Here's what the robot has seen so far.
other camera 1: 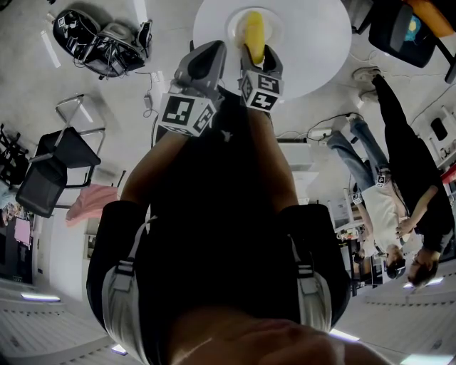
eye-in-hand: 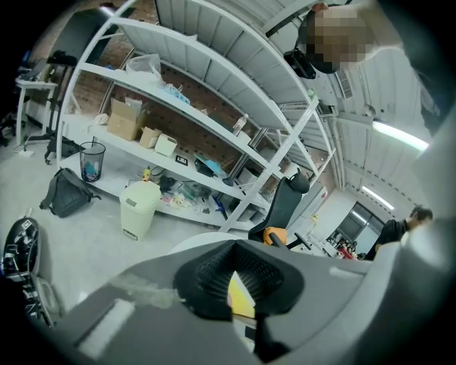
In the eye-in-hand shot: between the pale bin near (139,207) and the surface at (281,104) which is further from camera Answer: the surface at (281,104)
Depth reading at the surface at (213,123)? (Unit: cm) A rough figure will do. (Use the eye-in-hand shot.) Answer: 68 cm
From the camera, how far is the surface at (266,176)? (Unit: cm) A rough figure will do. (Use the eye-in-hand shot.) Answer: 106 cm
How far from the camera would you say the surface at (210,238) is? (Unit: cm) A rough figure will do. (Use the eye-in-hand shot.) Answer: 33 cm
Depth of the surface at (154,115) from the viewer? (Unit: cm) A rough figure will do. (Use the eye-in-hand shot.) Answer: 94 cm
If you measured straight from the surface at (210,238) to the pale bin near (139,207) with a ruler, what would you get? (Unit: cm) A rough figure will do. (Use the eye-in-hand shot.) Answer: 48 cm
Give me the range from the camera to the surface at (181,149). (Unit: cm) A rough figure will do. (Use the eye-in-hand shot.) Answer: 123 cm
